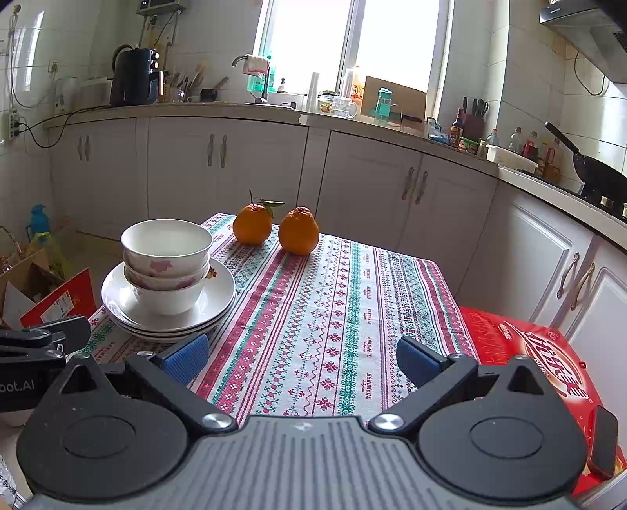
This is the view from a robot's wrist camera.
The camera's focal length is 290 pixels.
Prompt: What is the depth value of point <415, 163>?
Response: 106.7 cm

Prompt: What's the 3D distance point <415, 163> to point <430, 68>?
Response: 83.9 cm

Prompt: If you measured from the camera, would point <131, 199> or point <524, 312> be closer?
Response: Point <524, 312>

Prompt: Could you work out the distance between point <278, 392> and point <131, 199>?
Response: 140.2 cm

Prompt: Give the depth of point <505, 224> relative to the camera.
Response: 95.8 cm

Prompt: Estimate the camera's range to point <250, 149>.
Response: 112.7 cm

